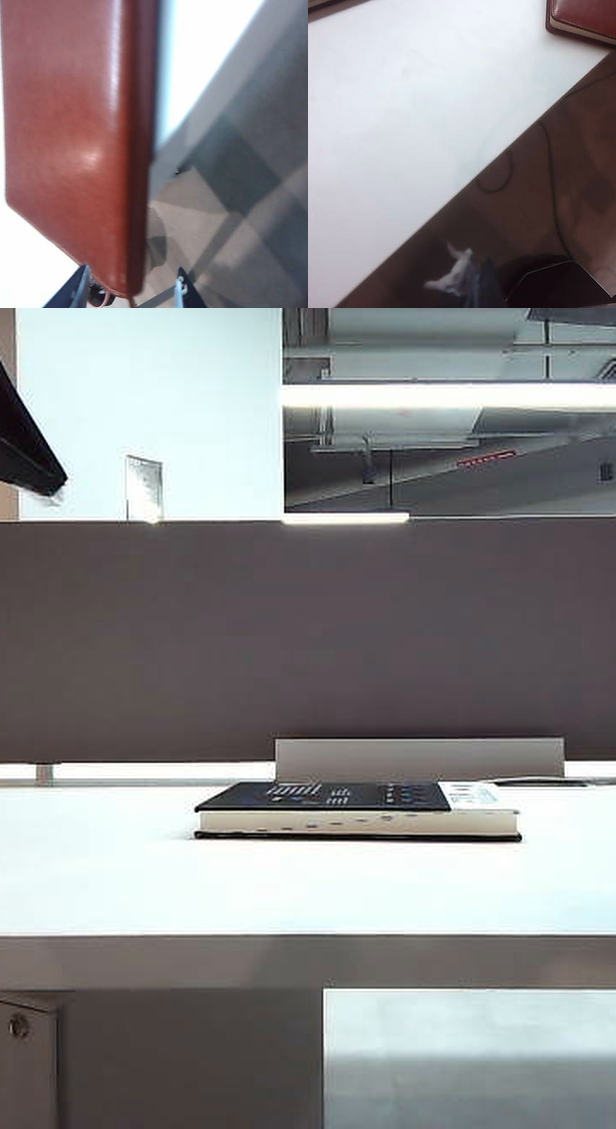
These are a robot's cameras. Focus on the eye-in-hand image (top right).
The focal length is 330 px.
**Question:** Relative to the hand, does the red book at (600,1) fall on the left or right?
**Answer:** right

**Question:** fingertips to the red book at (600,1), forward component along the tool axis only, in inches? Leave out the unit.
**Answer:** 15.8

